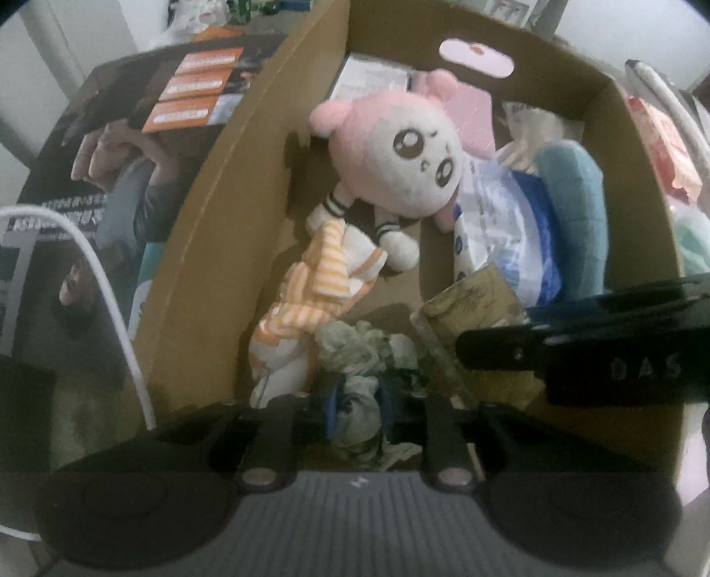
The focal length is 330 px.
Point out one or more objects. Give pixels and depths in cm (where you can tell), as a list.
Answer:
- white cable (111, 302)
- brown tissue pack (479, 298)
- crumpled pale green-white cloth (360, 355): 14.9 cm
- open cardboard box (209, 249): 13.3 cm
- orange-striped cloth (320, 275): 18.5 cm
- light blue folded towel (573, 195): 18.9 cm

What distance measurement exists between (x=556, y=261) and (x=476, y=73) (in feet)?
0.719

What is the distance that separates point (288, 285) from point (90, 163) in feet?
1.236

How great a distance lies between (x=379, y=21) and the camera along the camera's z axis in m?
0.230

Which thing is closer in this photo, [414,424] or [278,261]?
[414,424]

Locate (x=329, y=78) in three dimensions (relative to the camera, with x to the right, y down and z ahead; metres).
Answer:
(-0.026, -0.202, 0.246)

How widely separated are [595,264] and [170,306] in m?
0.247

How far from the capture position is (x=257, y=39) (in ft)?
1.255

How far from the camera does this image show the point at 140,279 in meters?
0.270

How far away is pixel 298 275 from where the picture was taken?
0.623ft

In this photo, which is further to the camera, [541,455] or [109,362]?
[109,362]

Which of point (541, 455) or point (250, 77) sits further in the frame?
point (250, 77)

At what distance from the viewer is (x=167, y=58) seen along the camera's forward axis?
1.182ft

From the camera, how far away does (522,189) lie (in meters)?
0.212

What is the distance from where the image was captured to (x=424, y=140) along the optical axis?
18.2cm

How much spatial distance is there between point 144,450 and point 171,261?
7.5cm

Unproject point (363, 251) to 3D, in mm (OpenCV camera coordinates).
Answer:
(3, -32, 200)

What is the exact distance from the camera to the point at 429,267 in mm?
241
